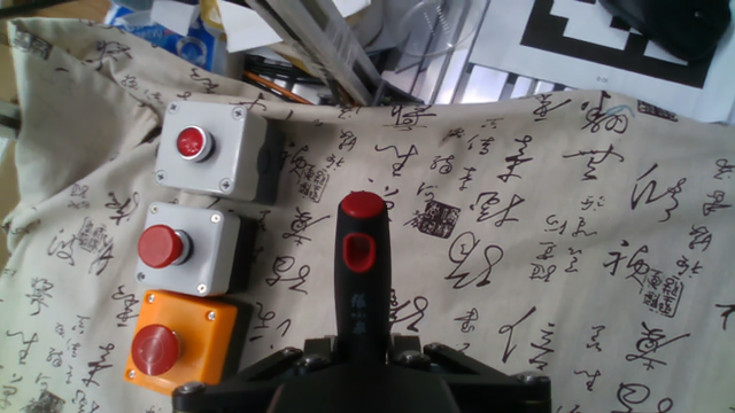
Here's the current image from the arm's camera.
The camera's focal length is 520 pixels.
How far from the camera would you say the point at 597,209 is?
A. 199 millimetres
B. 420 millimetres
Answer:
B.
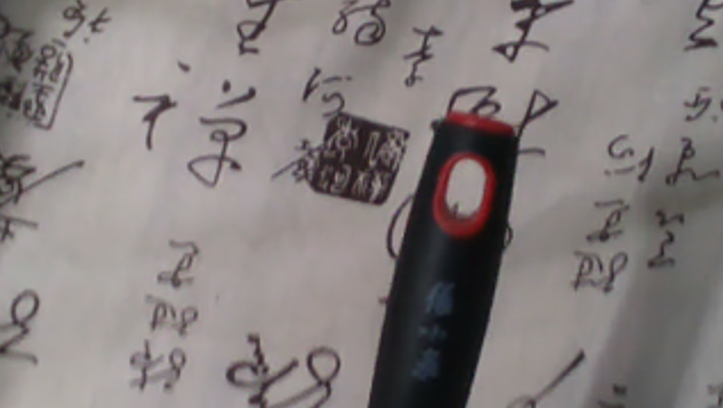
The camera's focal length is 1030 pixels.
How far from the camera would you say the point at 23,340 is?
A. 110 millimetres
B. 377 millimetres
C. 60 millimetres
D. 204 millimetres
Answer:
B.
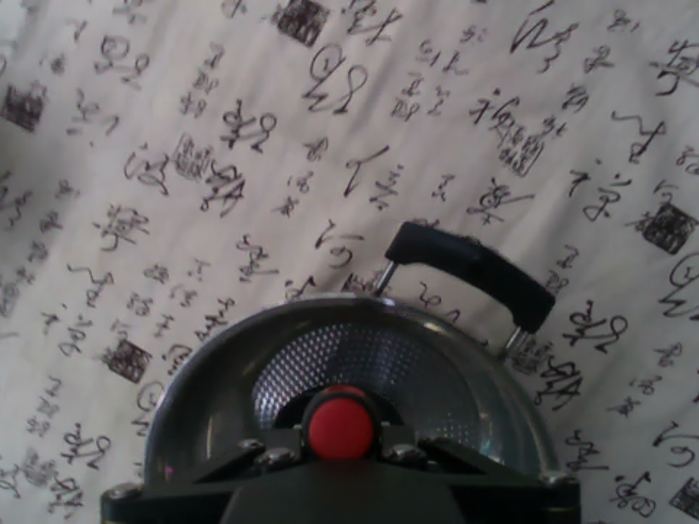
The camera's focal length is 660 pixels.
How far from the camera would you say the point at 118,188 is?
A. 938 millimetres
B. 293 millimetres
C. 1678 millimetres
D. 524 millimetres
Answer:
D.
